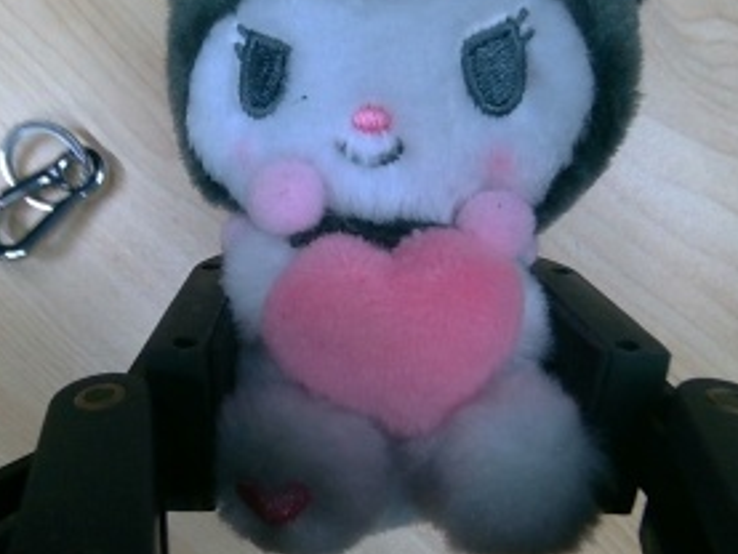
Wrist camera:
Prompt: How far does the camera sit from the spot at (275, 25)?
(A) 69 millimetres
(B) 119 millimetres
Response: (A) 69 millimetres

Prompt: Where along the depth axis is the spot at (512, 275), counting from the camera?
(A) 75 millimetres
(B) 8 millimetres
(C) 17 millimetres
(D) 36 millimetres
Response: (A) 75 millimetres

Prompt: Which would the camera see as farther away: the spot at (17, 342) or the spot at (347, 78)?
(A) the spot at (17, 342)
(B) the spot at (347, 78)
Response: (A) the spot at (17, 342)

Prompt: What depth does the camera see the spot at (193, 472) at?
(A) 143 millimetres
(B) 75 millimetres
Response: (B) 75 millimetres

